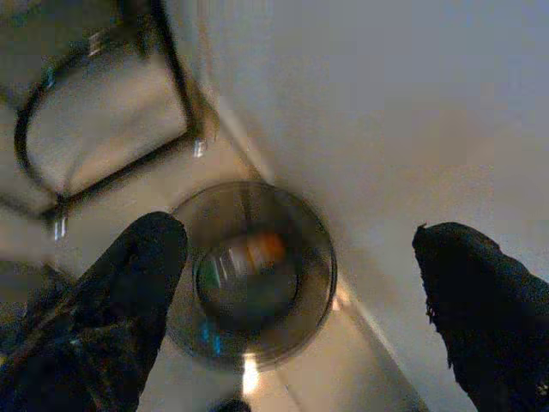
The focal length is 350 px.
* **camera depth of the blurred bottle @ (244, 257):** 26.0in
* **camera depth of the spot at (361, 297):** 21.5in
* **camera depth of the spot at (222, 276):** 25.9in
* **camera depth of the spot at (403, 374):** 22.9in
